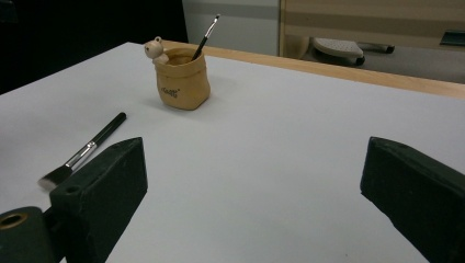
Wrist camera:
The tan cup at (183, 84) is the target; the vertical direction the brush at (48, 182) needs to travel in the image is up.
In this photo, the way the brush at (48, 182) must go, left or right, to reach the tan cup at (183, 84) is right.
